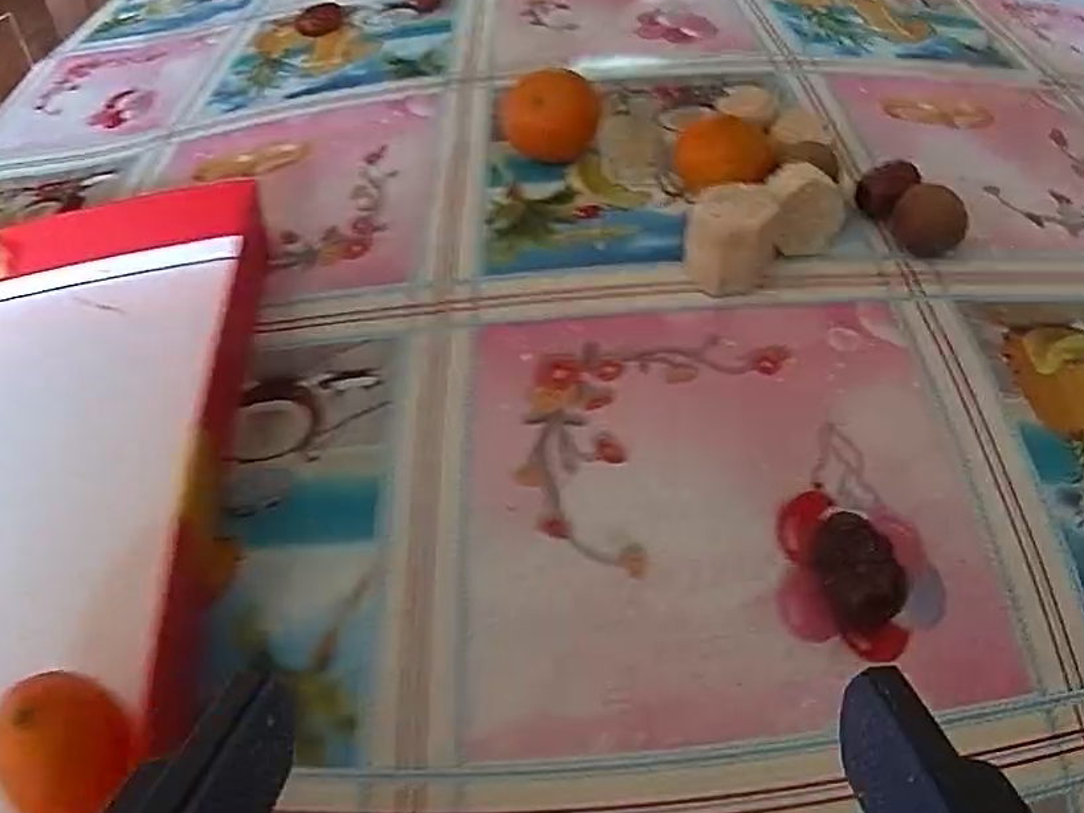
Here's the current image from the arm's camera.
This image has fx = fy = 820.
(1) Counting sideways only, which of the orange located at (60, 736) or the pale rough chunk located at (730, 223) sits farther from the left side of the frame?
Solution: The pale rough chunk.
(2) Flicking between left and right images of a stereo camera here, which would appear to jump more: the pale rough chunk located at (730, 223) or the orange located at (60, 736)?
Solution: The orange.
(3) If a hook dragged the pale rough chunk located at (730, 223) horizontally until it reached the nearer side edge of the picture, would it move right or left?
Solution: Right.
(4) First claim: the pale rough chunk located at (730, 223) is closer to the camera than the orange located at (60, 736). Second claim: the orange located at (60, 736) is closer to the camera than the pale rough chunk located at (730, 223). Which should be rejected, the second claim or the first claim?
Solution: The first claim.
